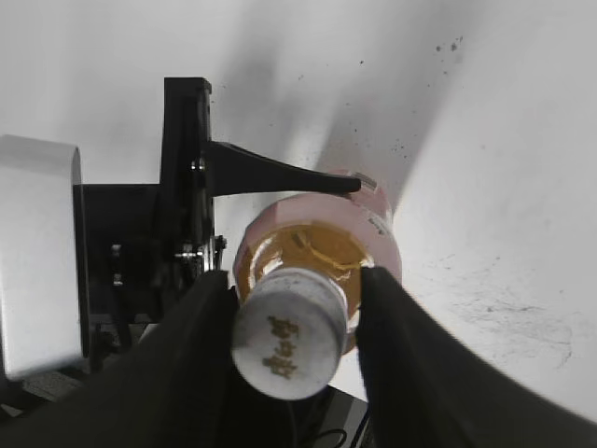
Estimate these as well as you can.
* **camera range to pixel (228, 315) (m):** 0.11
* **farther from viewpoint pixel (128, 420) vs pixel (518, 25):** pixel (518, 25)
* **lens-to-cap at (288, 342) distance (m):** 0.11
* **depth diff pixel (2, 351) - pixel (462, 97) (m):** -0.16
